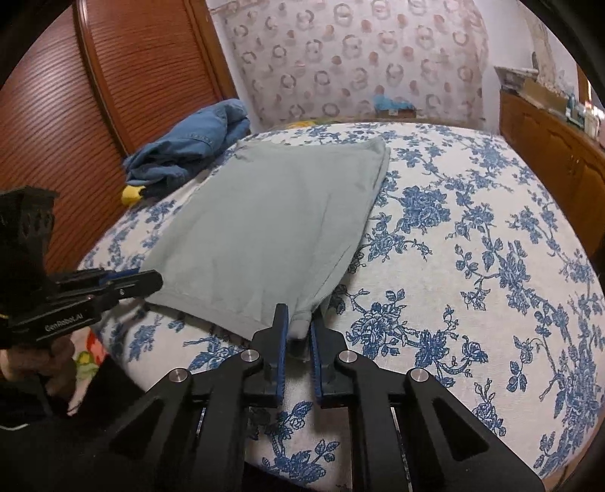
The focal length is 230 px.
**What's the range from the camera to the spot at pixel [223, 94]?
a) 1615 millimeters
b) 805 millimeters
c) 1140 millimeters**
c)

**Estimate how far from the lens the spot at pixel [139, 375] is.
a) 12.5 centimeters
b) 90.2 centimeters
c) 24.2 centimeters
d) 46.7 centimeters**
a)

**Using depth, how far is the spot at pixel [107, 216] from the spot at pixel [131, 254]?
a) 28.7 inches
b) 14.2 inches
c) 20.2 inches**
a)

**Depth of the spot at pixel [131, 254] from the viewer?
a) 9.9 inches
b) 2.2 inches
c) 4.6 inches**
a)

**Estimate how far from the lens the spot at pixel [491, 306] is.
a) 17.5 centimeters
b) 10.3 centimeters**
b)

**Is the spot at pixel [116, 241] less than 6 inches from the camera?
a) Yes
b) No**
b)

